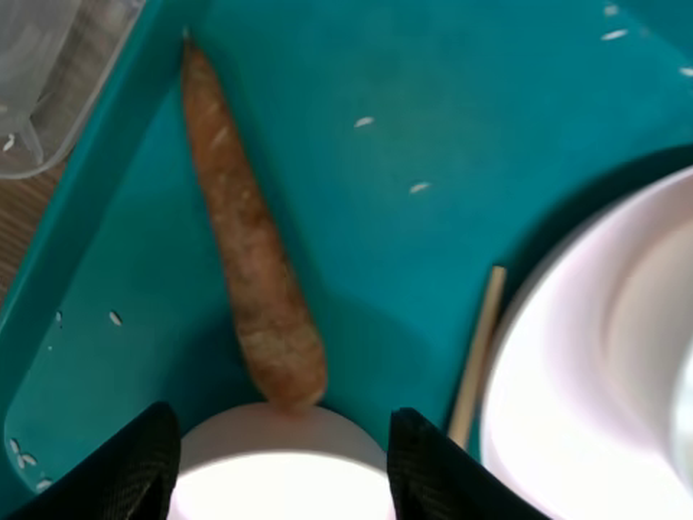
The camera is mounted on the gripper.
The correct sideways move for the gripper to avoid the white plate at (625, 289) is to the left.
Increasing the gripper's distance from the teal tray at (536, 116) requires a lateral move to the left.
